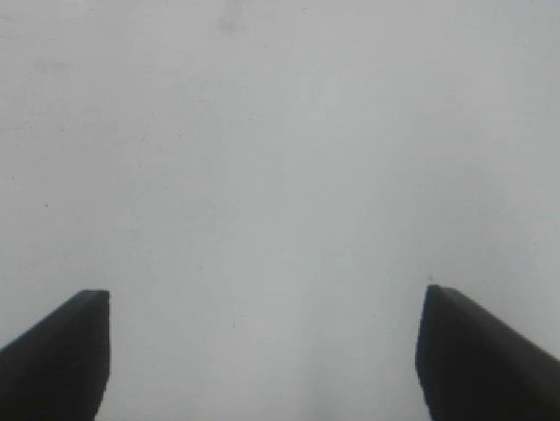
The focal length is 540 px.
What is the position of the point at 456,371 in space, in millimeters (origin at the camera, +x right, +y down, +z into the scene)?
(33, 30, 104)

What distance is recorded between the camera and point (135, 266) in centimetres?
35.2

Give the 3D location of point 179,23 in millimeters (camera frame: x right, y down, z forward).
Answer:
(-82, -152, 434)

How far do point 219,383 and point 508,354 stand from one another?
0.260m

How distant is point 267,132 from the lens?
0.398m

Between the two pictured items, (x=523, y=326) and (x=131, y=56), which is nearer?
(x=523, y=326)

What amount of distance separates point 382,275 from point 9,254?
244 mm

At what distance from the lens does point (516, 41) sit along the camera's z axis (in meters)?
0.448

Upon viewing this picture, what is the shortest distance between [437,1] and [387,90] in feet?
0.351

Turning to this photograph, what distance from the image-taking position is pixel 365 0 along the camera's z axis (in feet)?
1.494

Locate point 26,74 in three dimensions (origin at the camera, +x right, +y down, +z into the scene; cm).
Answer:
(-19.3, -10.3, 40.5)

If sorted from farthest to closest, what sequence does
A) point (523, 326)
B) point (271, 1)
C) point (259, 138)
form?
point (271, 1)
point (259, 138)
point (523, 326)

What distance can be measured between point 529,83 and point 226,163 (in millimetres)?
248

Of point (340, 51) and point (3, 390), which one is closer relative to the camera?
point (3, 390)

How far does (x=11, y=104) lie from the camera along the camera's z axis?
39.4 cm

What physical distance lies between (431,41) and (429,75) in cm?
3.5

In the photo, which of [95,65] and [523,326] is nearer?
[523,326]

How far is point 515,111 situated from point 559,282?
13.4 centimetres

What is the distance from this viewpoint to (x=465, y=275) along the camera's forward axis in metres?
0.363

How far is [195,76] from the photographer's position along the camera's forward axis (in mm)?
414

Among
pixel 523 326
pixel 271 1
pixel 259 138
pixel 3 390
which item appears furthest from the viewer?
pixel 271 1

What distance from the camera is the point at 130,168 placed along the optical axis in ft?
1.244

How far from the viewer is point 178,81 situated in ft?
1.347
